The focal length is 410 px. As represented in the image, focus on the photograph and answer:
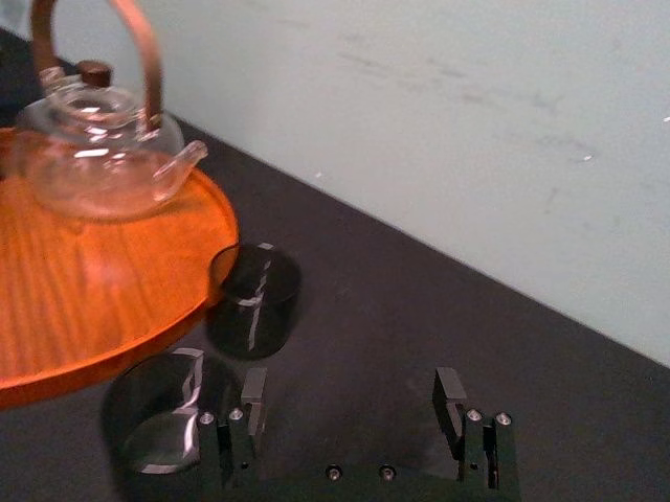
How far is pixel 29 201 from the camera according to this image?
37.2 cm

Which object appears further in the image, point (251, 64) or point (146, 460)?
point (251, 64)

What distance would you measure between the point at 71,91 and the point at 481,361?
0.421m

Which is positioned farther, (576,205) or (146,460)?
(576,205)

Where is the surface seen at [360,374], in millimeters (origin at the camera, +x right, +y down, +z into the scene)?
(17, 88, 309)

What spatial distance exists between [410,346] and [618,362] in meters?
0.215

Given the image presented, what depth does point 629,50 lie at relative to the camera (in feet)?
1.059

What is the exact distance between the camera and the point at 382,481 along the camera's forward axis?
120 millimetres

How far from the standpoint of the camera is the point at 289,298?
273 mm

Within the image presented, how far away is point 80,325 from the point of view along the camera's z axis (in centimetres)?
28.2

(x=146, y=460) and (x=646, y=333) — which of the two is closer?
(x=146, y=460)

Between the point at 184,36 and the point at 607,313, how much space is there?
0.605m

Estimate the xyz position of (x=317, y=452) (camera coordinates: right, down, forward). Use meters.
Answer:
(-0.012, 0.121, 0.254)

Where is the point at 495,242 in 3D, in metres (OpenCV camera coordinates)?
(0.173, -0.017, 0.449)

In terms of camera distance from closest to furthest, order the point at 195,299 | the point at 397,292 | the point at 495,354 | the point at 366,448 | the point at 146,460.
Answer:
the point at 146,460, the point at 366,448, the point at 195,299, the point at 495,354, the point at 397,292

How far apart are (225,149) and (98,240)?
0.813 feet

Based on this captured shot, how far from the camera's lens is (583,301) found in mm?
431

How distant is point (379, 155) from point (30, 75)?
529mm

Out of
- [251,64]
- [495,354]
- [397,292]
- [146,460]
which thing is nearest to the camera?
[146,460]

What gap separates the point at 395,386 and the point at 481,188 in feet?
0.770

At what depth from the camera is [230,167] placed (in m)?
0.517

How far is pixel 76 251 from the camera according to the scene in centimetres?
33.6

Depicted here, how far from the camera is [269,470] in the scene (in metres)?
0.239
